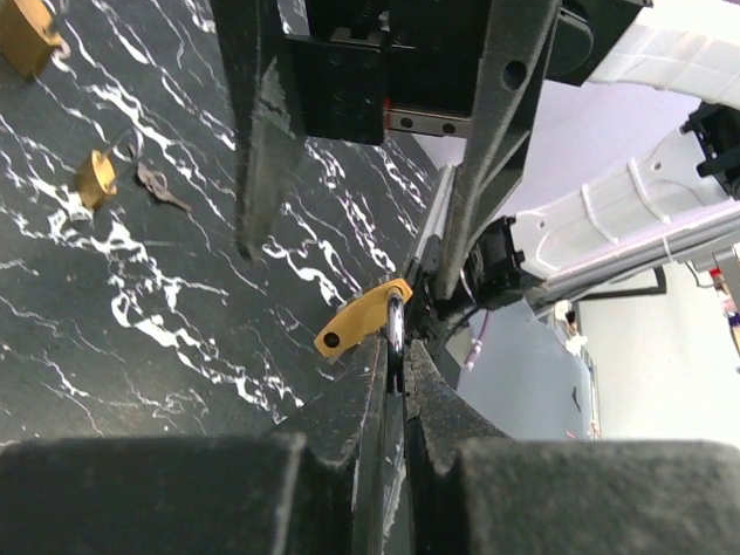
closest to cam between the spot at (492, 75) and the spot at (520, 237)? The spot at (492, 75) is closer to the camera.
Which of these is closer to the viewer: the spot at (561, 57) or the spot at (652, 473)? The spot at (652, 473), I think.
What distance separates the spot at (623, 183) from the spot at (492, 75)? About 35.2 cm apart.
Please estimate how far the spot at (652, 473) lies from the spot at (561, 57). Approximately 28.2 cm.
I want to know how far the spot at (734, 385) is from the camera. 231.8 cm from the camera.
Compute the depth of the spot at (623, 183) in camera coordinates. Estimated at 46.1 cm.
